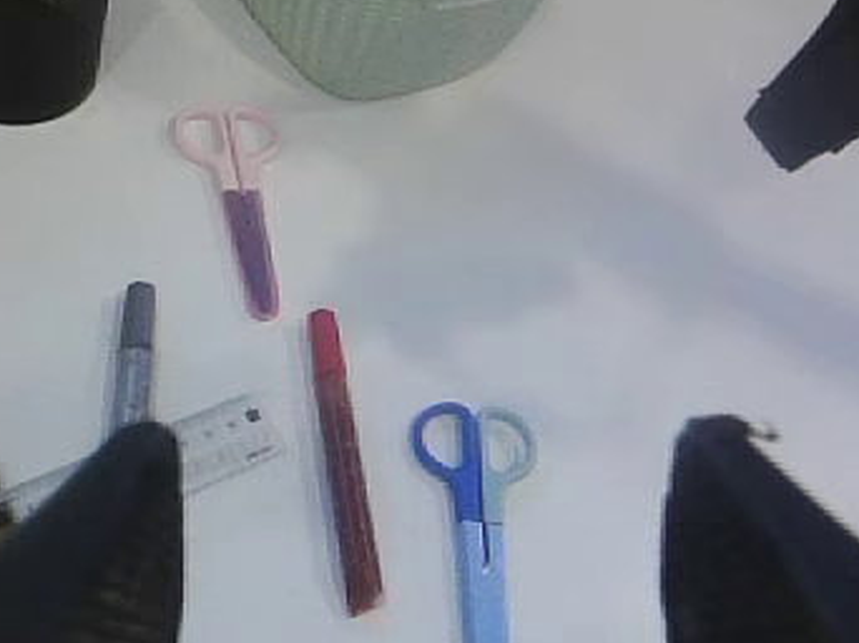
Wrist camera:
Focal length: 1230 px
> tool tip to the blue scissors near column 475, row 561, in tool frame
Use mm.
23 mm right; 234 mm down; 291 mm forward.
